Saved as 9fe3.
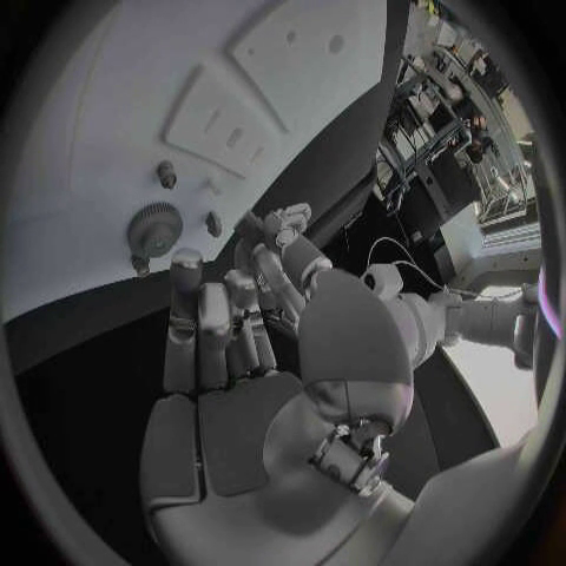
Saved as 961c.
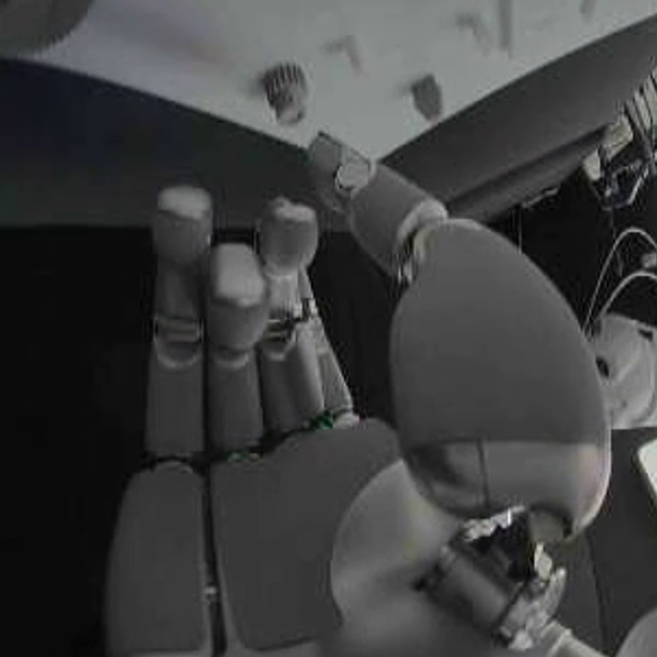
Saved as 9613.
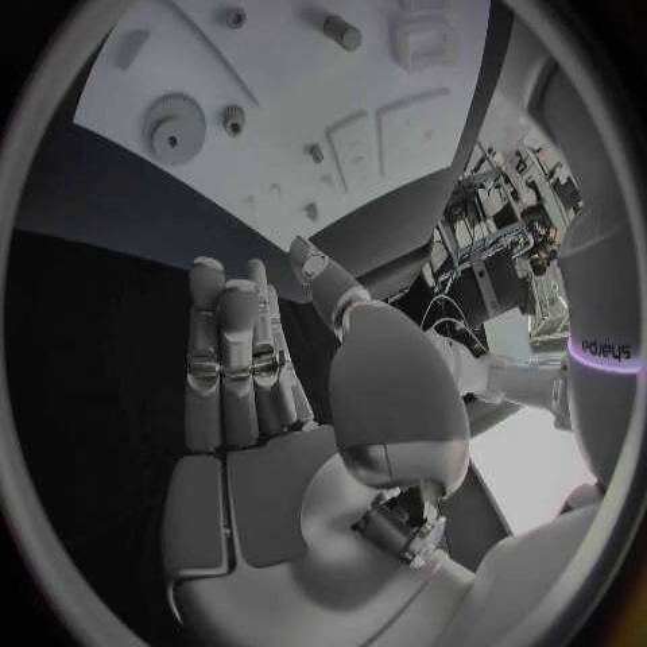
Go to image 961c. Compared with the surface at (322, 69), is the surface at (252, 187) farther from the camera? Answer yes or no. Yes.
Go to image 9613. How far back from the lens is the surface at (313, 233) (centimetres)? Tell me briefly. The depth of the surface at (313, 233) is 36.2 centimeters.
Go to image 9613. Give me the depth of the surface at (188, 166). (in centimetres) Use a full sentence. From the lens, the surface at (188, 166) is about 13.6 centimeters away.
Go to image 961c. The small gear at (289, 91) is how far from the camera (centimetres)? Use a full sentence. Relative to the camera, the small gear at (289, 91) sits at a depth of 12.3 centimeters.
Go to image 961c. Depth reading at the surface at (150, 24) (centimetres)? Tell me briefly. The surface at (150, 24) is at a depth of 7.4 centimeters.
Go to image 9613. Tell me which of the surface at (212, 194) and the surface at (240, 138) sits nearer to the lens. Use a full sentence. In the comparison between the surface at (212, 194) and the surface at (240, 138), the closer to the camera is the surface at (240, 138).
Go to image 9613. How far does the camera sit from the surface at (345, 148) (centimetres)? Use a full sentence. From where the picture was taken, the surface at (345, 148) is about 19.0 centimeters away.
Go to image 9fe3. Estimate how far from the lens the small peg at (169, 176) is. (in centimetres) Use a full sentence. Looking through the camera, the small peg at (169, 176) is about 9.6 centimeters away.
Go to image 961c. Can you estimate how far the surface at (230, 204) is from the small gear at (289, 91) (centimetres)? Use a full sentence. distance from the small gear at (289, 91) to the surface at (230, 204) is roughly 16.1 centimeters
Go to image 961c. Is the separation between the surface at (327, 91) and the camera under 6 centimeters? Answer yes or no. No.
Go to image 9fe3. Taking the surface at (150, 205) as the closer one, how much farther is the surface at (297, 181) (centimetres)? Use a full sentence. With the surface at (150, 205) set to zero depth, the surface at (297, 181) sits at 15.7 centimeters.
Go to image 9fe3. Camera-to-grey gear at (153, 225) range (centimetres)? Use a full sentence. The range from the camera to the grey gear at (153, 225) is 12.1 centimeters.
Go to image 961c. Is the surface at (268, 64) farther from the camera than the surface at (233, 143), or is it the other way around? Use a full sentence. As for the surface at (268, 64) and the surface at (233, 143), the farther away is the surface at (233, 143).
